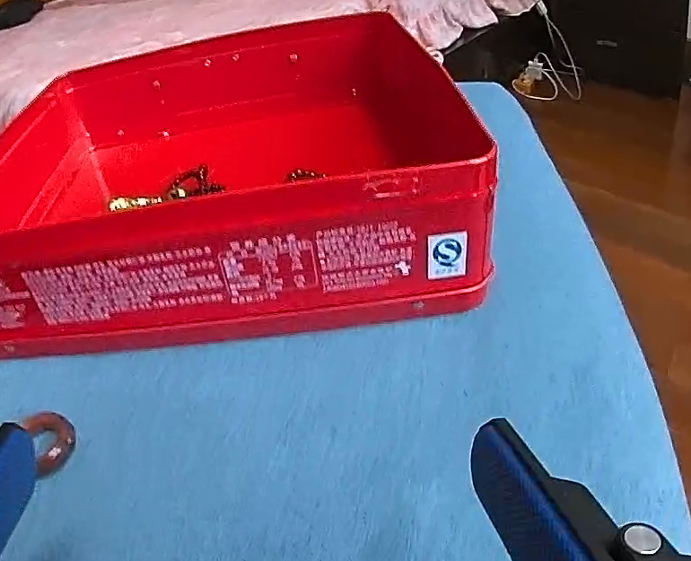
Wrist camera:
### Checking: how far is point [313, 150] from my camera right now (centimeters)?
~34.5 cm

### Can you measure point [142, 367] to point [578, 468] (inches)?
~6.7 in

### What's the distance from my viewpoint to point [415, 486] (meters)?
~0.165 m

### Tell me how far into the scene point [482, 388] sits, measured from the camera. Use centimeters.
~19.3 cm

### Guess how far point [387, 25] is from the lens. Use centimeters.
~33.8 cm

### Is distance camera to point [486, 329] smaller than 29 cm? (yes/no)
yes

